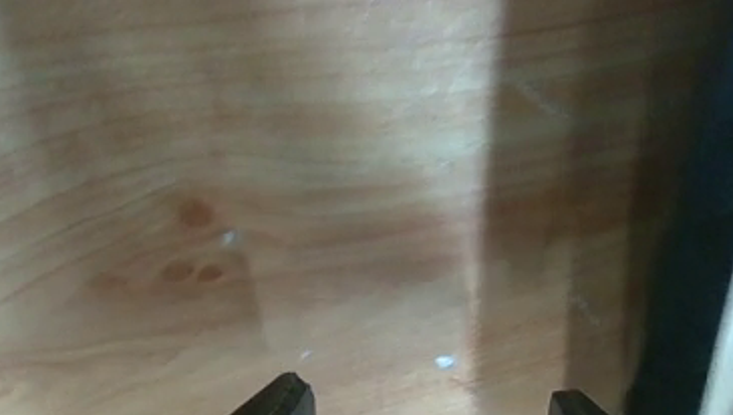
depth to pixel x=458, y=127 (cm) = 15.1
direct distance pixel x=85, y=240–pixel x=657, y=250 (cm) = 10.8
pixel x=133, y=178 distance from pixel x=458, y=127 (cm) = 5.4
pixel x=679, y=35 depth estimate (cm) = 15.3
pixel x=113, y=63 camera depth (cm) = 13.4
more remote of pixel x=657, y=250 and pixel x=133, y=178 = pixel x=657, y=250
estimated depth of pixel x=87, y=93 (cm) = 13.5
